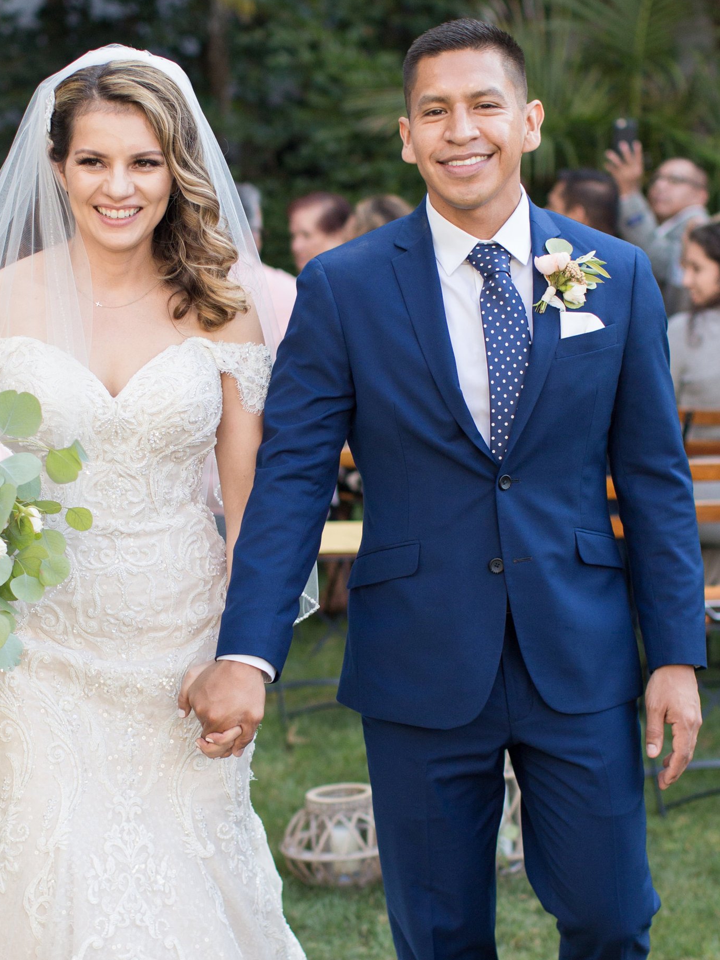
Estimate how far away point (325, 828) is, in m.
4.941
